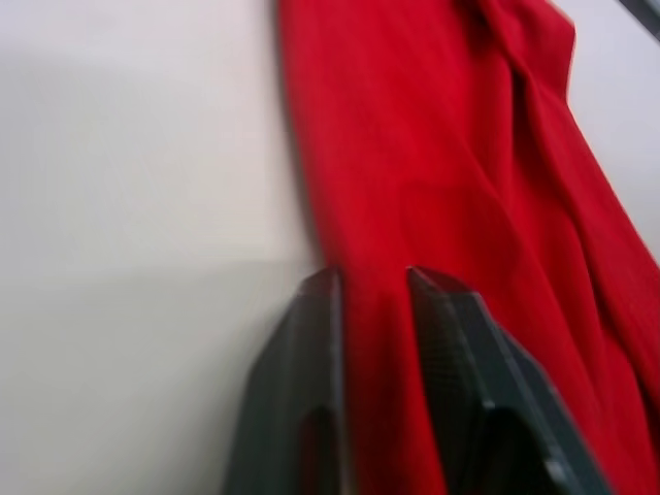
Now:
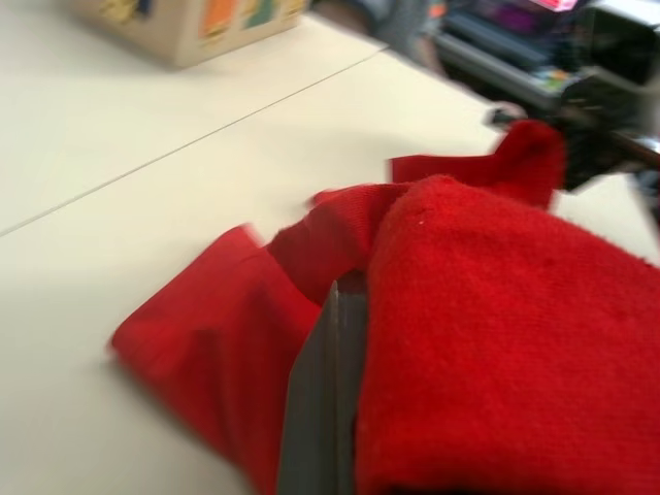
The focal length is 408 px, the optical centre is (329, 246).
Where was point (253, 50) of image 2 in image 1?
out of view
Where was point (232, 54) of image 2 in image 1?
out of view
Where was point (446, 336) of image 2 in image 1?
moved
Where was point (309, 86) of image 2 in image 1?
out of view
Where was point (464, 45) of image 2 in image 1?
out of view
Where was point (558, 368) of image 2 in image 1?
on the gripper
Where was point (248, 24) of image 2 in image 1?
out of view
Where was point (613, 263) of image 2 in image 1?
on the gripper
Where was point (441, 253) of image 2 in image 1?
moved
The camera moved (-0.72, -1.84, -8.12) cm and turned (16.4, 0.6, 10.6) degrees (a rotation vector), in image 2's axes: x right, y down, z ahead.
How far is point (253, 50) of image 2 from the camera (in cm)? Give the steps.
Same point in image 1: out of view, so can't triangulate
Estimated depth ≈ 40.9 cm
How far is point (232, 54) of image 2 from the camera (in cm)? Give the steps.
Same point in image 1: out of view, so can't triangulate
Estimated depth ≈ 38.2 cm
